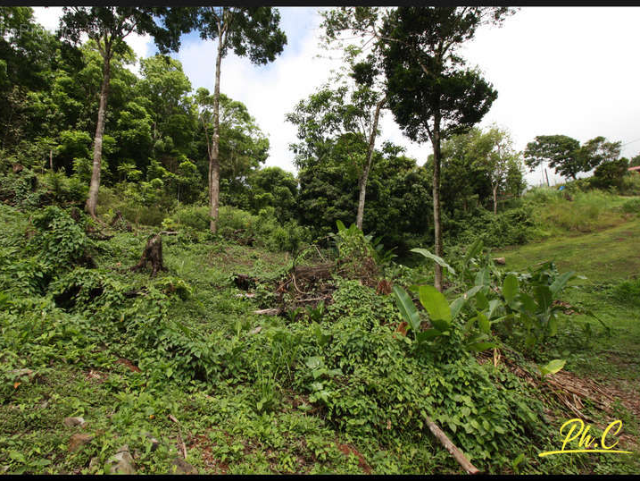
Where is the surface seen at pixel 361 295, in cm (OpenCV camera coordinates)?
(62, 85, 403)

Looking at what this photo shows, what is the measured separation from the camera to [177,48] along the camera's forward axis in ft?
27.2

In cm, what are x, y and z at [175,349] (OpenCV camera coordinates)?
(-147, 110, 260)

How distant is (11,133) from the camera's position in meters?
10.5

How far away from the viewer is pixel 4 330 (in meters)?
2.16

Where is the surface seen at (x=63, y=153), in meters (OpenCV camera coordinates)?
(-12.51, -4.23, 12.32)

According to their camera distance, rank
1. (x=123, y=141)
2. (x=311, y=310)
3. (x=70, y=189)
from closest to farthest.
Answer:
(x=311, y=310) → (x=70, y=189) → (x=123, y=141)

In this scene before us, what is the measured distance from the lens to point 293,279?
504 centimetres

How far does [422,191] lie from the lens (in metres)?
13.1

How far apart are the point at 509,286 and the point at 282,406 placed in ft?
9.32

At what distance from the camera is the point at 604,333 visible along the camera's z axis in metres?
3.62

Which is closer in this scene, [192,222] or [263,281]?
[263,281]

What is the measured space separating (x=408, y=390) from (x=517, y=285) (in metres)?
2.01

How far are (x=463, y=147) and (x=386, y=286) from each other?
17.0 meters

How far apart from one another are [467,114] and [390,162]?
8.18 metres

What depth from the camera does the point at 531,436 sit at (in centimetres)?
205

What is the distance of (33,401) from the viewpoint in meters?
1.67

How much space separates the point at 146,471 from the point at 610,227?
1224 centimetres

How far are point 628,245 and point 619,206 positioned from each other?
140 inches

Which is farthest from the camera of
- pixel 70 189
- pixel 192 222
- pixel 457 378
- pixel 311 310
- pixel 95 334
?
pixel 192 222

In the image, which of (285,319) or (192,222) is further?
(192,222)

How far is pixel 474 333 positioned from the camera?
2.81 metres

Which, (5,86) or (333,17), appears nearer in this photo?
(333,17)
